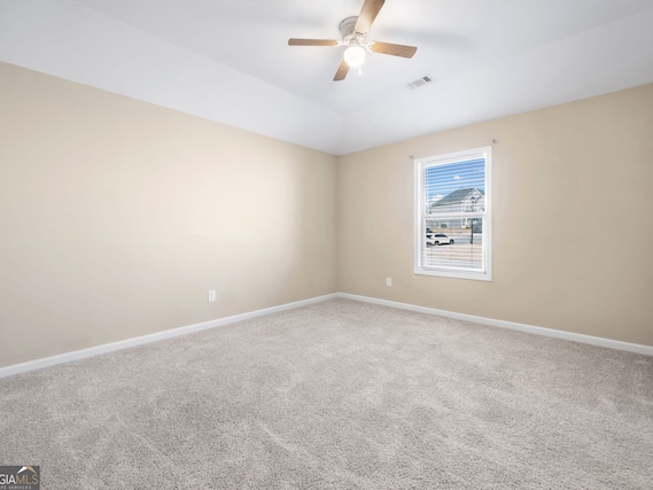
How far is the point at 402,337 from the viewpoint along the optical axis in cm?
326

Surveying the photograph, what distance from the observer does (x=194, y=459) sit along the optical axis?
1.51 m

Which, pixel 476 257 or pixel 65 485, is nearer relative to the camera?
pixel 65 485

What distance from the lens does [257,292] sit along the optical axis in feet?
13.6

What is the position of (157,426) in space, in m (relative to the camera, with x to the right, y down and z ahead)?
(-0.96, 1.04, 1.78)

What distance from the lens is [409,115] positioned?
388 cm

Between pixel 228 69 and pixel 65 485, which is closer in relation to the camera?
pixel 65 485

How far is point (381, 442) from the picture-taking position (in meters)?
1.61

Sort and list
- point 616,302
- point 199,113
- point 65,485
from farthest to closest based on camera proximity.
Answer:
point 199,113 → point 616,302 → point 65,485

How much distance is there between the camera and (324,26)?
248cm

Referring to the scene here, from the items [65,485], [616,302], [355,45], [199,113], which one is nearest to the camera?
[65,485]

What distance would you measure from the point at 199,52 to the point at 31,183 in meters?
1.78

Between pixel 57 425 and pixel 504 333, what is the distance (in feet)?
12.6

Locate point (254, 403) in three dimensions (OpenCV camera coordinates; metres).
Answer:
(-0.47, 1.04, 2.02)

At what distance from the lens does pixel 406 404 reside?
6.45 ft

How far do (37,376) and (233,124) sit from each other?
3044mm

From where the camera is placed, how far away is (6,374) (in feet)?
7.97

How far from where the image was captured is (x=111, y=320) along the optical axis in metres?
2.94

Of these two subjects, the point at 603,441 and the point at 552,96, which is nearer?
the point at 603,441

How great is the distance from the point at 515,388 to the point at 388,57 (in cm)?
300

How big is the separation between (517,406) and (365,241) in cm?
324

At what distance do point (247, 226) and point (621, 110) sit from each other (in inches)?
162

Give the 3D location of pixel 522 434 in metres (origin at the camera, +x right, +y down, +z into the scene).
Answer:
(1.08, 1.04, 1.65)
